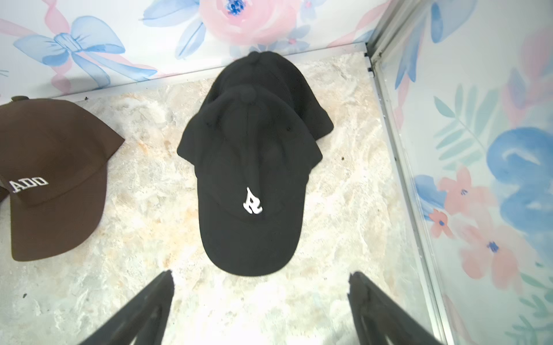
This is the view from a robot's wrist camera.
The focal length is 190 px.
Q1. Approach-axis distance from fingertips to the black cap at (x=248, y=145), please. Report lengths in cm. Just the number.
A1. 12.2

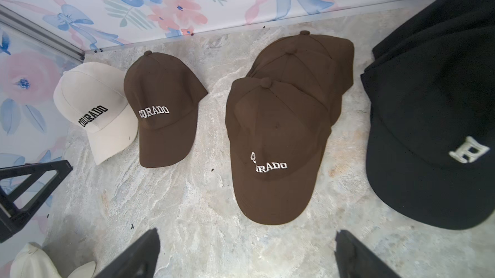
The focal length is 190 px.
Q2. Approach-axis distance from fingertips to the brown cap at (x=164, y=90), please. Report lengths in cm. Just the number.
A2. 31.4

